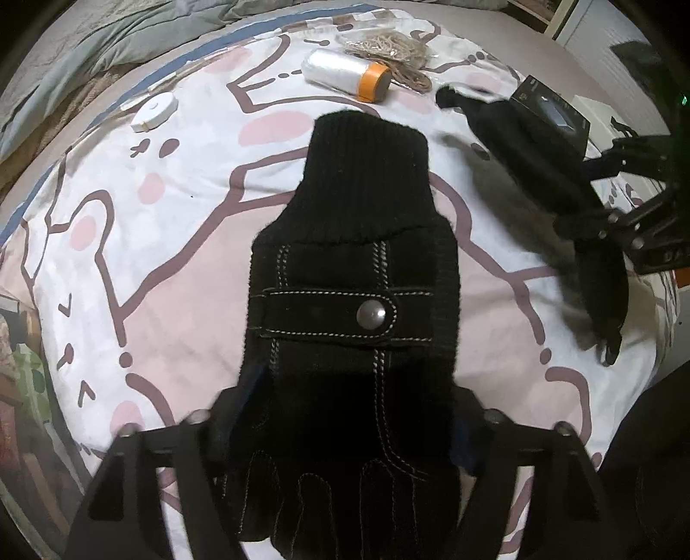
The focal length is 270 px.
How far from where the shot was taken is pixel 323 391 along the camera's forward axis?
0.100m

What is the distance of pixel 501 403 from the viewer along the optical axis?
0.474 ft

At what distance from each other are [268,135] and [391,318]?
19.0 cm

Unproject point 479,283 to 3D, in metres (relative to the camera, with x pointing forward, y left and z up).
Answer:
(0.166, -0.095, 0.007)

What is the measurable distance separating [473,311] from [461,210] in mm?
79

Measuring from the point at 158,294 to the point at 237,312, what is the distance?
0.222ft

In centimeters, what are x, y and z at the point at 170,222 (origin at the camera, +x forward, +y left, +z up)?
(17.2, 13.4, 5.6)

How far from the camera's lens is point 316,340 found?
0.347 feet

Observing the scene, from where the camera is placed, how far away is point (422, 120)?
0.675 ft

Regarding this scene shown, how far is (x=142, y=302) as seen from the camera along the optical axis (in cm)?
15.6

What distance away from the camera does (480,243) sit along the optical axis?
17.6 centimetres

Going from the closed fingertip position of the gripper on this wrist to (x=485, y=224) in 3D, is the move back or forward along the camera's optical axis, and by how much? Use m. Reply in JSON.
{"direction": "forward", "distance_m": 0.050}

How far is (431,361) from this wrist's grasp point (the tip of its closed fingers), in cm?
5.0

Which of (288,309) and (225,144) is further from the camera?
(225,144)

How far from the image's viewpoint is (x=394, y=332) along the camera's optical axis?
10.0 centimetres

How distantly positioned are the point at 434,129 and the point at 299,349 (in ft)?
0.743

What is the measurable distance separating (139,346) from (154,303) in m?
0.034

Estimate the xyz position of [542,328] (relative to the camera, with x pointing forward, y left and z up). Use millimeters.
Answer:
(160, -154, -27)

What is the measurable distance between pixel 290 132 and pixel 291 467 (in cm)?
23.5

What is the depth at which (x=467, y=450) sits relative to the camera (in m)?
0.064

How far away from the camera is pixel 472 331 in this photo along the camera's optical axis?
15.8 centimetres

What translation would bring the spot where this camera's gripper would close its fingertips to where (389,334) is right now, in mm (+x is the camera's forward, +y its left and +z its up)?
(-30, -19, 19)

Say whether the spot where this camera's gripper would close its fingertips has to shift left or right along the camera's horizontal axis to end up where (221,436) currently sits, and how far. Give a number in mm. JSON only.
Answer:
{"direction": "left", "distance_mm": 36}
